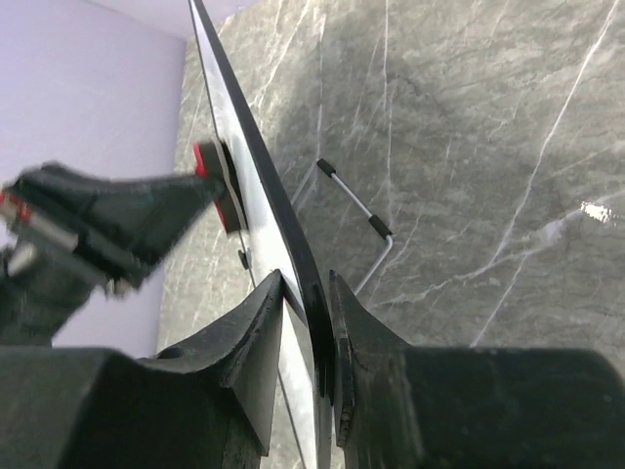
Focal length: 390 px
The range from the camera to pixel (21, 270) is 24.5 cm.
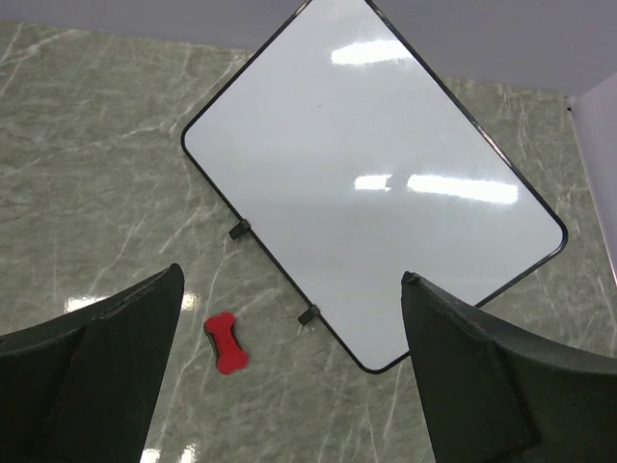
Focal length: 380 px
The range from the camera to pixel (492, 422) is 7.5 cm.
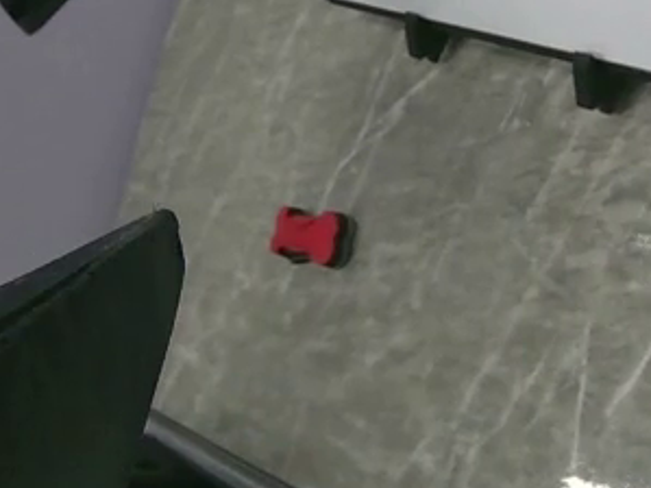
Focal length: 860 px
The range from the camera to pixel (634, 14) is 39.4 cm.
